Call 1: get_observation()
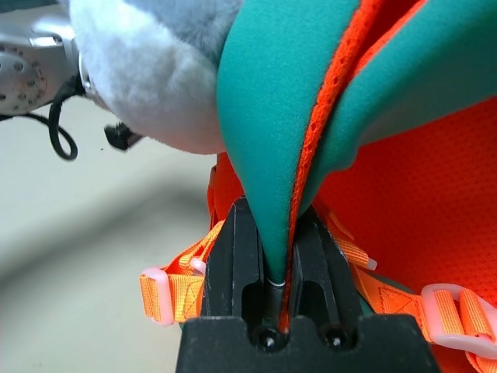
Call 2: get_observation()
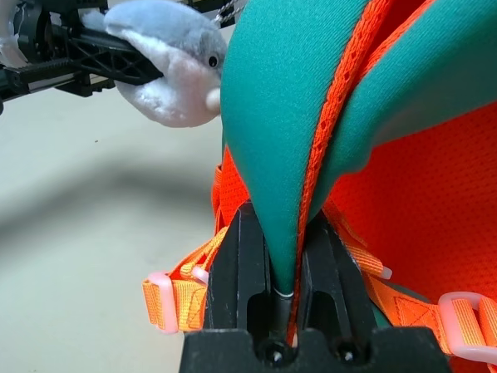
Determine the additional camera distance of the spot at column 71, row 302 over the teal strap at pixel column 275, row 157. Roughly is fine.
18 cm.

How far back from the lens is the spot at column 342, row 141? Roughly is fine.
8 cm.

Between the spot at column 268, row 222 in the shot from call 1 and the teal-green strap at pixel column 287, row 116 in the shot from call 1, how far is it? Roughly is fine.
3 cm.

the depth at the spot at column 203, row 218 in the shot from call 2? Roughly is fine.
34 cm.

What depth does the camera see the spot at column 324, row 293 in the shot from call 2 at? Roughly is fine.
8 cm.

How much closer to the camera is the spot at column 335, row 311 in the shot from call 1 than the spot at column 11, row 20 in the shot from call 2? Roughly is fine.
15 cm.

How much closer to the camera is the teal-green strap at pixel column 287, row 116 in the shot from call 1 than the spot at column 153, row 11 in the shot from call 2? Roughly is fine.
14 cm.

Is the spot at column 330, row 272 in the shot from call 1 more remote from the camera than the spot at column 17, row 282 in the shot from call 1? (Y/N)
N.

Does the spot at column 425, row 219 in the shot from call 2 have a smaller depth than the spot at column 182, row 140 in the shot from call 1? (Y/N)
N.

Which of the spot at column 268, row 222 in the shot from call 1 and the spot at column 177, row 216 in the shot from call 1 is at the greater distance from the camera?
The spot at column 177, row 216 in the shot from call 1.

